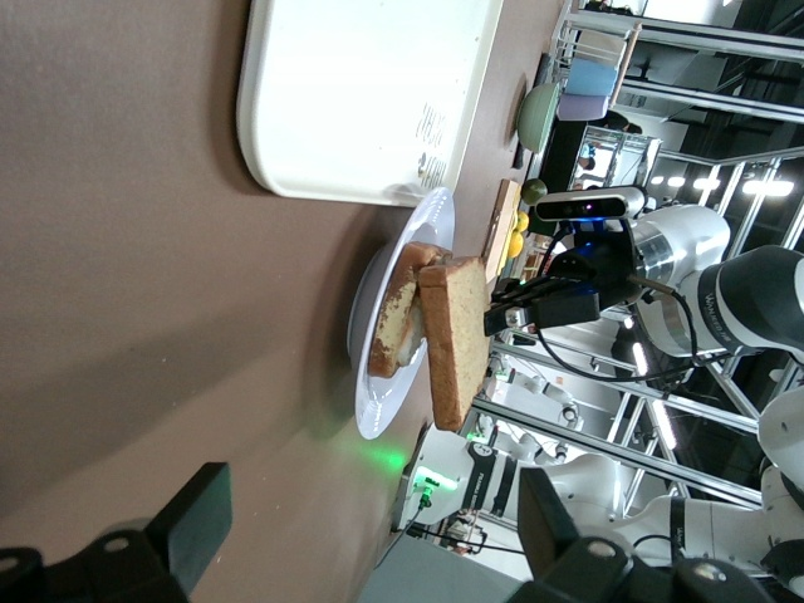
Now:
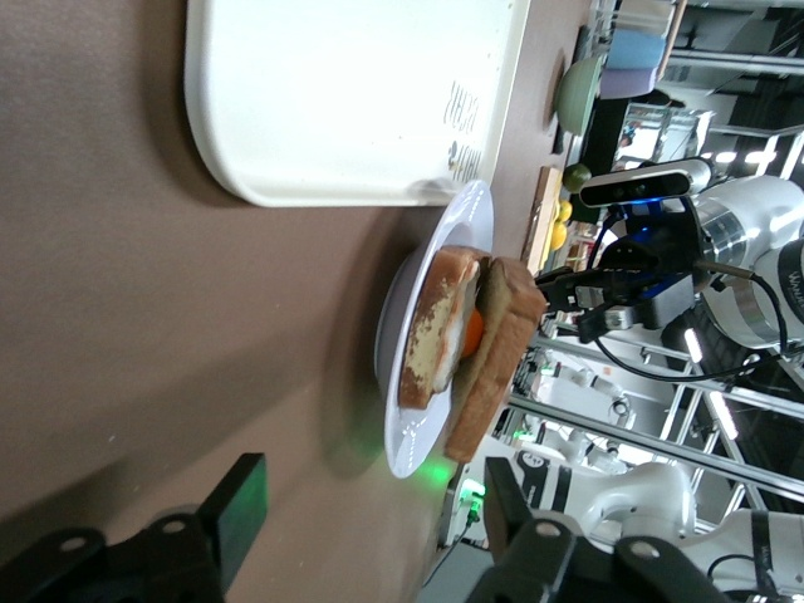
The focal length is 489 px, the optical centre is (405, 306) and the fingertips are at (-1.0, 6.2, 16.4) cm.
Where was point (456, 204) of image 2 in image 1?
[423, 206]
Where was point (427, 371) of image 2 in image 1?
[394, 343]
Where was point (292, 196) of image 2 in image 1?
[299, 189]
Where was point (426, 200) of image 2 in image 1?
[398, 201]
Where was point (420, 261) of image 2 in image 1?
[391, 252]
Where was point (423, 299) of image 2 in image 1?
[393, 282]
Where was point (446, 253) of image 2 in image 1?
[413, 246]
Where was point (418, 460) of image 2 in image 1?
[383, 425]
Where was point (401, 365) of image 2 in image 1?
[372, 336]
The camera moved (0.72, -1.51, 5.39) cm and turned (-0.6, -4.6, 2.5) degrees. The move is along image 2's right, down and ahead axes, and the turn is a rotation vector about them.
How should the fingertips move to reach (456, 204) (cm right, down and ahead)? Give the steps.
Same point in image 1: (423, 206)
Lens distortion: small
Without the rotation = (423, 206) rotated by (0.6, 4.6, -2.5) degrees = (458, 198)
Shift in y = 198 − 204 = -6 px, too small to triangulate
Depth by eye ≈ 29.5 cm
Right of the camera = (x − centre x) × depth ÷ focal length = (456 − 405) × 29.5 ÷ 489 = 3.1 cm
Down from the camera = (y − centre y) × depth ÷ focal length = (204 − 306) × 29.5 ÷ 489 = -6.2 cm
From the fingertips = (right, down, depth) − fingertips = (3.1, -6.2, 29.5) − (-1.0, 6.2, 16.4) = (4.1, -12.4, 13.1) cm
Would the fingertips close on that exact spot? no
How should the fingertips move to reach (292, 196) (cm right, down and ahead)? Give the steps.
Same point in image 1: (299, 189)
Lens distortion: small
Without the rotation = (299, 189) rotated by (0.6, 4.6, -2.5) degrees = (334, 189)
Shift in x = 334 − 292 = 42 px
Pixels from centre = 334 − 405 = -71 px
Depth = (focal length × move right − pixels from centre × move ahead) ÷ shift = (489 × 0.72 − (-71) × 5.39) ÷ 42 = (352.08 − (-382.69)) ÷ 42 = 734.77 ÷ 42 = 17.5 cm
Right of the camera = (x − centre x) × depth ÷ focal length = (292 − 405) × 17.5 ÷ 489 = -4.0 cm
Down from the camera = (y − centre y) × depth ÷ focal length = (196 − 306) × 17.5 ÷ 489 = -3.9 cm
From the fingertips = (right, down, depth) − fingertips = (-4.0, -3.9, 17.5) − (-1.0, 6.2, 16.4) = (-3.0, -10.1, 1.1) cm
Would the fingertips close on that exact spot? no
